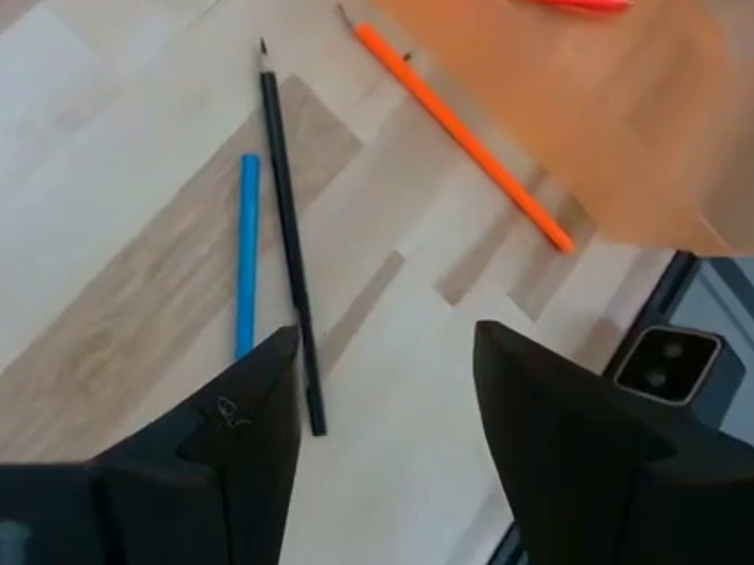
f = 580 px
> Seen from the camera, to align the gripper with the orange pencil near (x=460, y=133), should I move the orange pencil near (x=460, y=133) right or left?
left
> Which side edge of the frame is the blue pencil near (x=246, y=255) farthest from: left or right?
right
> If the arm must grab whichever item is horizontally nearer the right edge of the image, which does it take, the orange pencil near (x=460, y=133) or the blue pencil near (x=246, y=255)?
the orange pencil
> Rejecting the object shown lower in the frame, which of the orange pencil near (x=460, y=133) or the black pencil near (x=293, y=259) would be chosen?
the orange pencil
